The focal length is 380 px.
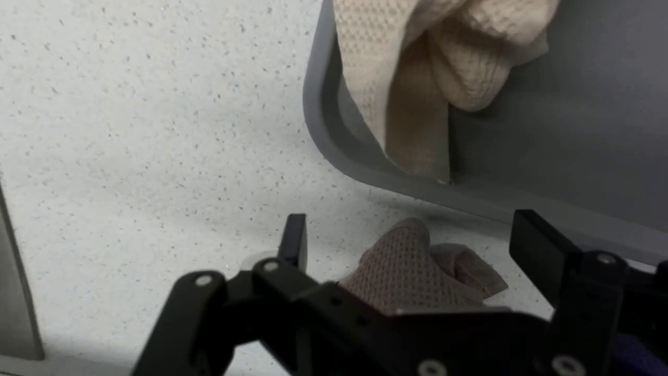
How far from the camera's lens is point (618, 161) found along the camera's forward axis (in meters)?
0.245

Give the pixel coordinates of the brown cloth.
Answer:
[402,269]

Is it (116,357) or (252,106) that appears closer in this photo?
(252,106)

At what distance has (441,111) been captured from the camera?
211mm

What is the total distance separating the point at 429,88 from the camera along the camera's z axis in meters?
0.197

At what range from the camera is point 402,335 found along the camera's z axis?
0.078 metres

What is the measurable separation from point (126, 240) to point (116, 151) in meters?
0.082

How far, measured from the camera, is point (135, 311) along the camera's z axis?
356 millimetres

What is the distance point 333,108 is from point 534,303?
22.9 cm

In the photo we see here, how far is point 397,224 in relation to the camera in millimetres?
278

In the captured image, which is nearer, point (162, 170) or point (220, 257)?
point (162, 170)

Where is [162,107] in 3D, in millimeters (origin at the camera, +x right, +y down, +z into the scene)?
(-119, -52, 259)

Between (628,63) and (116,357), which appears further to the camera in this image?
(116,357)

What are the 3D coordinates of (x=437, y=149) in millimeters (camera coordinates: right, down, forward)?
(56, -19, 214)

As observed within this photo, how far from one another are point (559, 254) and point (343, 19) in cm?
12.7

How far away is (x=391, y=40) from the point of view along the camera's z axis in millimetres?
135

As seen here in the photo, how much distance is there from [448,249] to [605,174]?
0.376 feet

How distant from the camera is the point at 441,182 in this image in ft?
0.813
